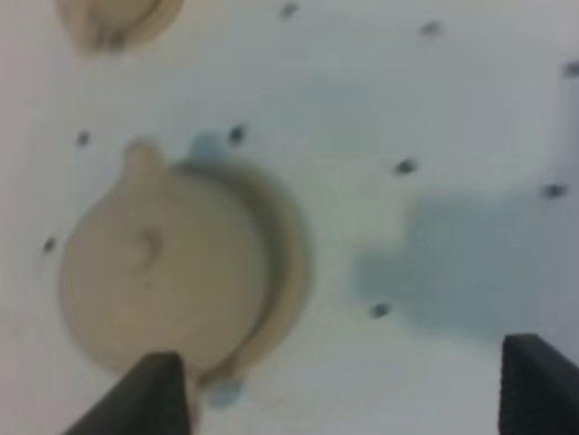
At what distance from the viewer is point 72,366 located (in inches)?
13.13

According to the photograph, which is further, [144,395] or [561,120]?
[561,120]

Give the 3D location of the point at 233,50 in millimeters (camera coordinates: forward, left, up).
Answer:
(355, 29, 88)

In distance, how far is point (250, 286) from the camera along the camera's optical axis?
0.922ft

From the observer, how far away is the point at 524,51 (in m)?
0.34

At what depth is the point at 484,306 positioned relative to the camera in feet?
1.03

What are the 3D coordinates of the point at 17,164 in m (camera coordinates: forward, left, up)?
(0.359, 0.142, 0.028)

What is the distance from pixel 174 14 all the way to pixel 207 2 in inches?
0.74

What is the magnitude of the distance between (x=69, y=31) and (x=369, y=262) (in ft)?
0.66

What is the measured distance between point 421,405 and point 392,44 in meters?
0.18

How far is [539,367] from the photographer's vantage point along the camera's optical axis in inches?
3.95

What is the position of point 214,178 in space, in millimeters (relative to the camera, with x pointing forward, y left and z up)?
(336, 38, 19)

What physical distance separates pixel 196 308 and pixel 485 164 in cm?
15.9

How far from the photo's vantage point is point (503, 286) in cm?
31.5

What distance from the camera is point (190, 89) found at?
0.35 metres

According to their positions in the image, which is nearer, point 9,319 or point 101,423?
point 101,423

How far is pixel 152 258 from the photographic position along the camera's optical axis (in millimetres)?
268

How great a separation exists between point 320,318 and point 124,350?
0.314 feet

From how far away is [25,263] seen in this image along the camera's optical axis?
347mm

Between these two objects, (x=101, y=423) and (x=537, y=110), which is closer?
(x=101, y=423)
